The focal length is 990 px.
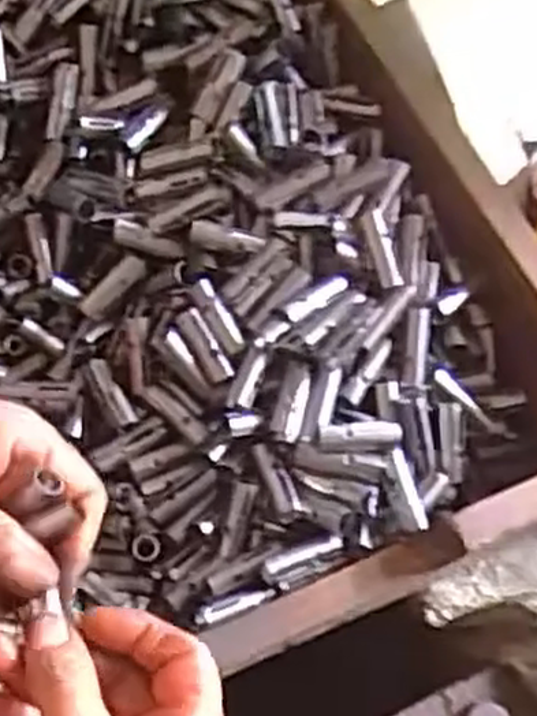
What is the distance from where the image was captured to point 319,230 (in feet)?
1.614

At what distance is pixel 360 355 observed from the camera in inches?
18.53

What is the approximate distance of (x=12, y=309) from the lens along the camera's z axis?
49.6 centimetres

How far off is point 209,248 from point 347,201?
7.1 cm

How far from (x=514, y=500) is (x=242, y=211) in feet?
0.620

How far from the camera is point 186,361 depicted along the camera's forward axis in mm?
468

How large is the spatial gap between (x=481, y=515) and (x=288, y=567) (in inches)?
3.30

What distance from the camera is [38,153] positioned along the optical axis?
52.6 cm

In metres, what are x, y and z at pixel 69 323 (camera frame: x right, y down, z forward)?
(-0.101, -0.018, 0.495)

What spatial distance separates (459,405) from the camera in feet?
1.559

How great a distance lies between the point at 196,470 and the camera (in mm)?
465

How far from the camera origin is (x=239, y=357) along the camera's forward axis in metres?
0.470

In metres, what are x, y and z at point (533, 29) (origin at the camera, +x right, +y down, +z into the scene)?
(0.341, -0.429, 1.401)

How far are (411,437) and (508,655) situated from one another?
10.5cm

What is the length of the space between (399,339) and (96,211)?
0.530 ft

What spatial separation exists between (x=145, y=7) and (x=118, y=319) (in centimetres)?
16.2

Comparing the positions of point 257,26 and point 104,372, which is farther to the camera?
point 257,26

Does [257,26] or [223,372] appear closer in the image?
[223,372]

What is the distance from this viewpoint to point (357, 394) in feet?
1.558

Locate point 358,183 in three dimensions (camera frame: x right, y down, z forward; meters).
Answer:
(0.042, -0.084, 0.499)

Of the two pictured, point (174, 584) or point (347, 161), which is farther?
point (347, 161)
